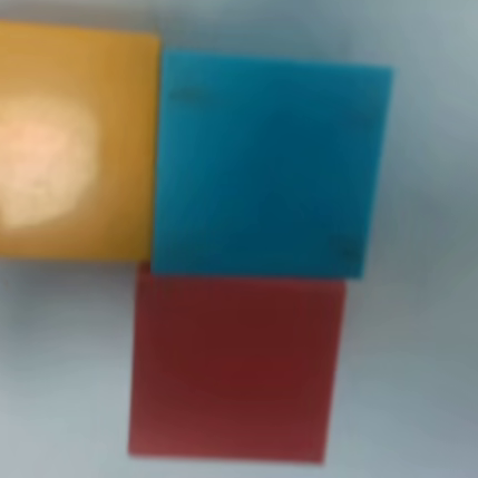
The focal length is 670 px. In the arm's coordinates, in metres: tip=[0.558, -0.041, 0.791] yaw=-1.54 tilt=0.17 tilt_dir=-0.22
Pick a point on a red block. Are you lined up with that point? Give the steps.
Red block: at (233, 367)
Where the gripper would land: (239, 350)
Offset right in the image ≈ -0.001 m
Offset up in the image ≈ -0.003 m
Image right, in the arm's axes = (cos(yaw), sin(yaw)) = (cos(-1.54), sin(-1.54)) = (0.031, -1.000)
Image up, in the arm's axes = (-sin(yaw), cos(yaw)) = (1.000, 0.031)
Move = offset right × image right + offset up × image up = -0.001 × (0.031, -1.000) + (-0.003) × (1.000, 0.031) = (-0.003, 0.001) m
Target = tip + move = (0.558, -0.041) + (-0.003, 0.001) = (0.555, -0.040) m
Length of the move = √((-0.003)² + 0.001²) = 0.003 m
Lined up (within 0.02 m)? 0.003 < 0.02, so yes
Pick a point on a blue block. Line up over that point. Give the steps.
Blue block: at (266, 166)
Where the gripper would land: (239, 350)
Offset right in the image ≈ 0.005 m
Offset up in the image ≈ 0.038 m
Image right, in the arm's axes = (cos(yaw), sin(yaw)) = (cos(-1.54), sin(-1.54)) = (0.031, -1.000)
Image up, in the arm's axes = (-sin(yaw), cos(yaw)) = (1.000, 0.031)
Move = offset right × image right + offset up × image up = 0.005 × (0.031, -1.000) + 0.038 × (1.000, 0.031) = (0.038, -0.004) m
Target = tip + move = (0.558, -0.041) + (0.038, -0.004) = (0.596, -0.045) m
Length of the move = √(0.038² + (-0.004)²) = 0.038 m
Lined up before the move (within 0.02 m)? 0.038 ≥ 0.02, so no
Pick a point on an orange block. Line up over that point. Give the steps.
Orange block: at (33, 138)
Where the gripper would land: (239, 350)
Offset right in the image ≈ -0.037 m
Offset up in the image ≈ 0.044 m
Image right, in the arm's axes = (cos(yaw), sin(yaw)) = (cos(-1.54), sin(-1.54)) = (0.031, -1.000)
Image up, in the arm's axes = (-sin(yaw), cos(yaw)) = (1.000, 0.031)
Move = offset right × image right + offset up × image up = -0.037 × (0.031, -1.000) + 0.044 × (1.000, 0.031) = (0.043, 0.038) m
Target = tip + move = (0.558, -0.041) + (0.043, 0.038) = (0.601, -0.003) m
Length of the move = √(0.043² + 0.038²) = 0.057 m
Lined up before the move (within 0.02 m)? 0.057 ≥ 0.02, so no
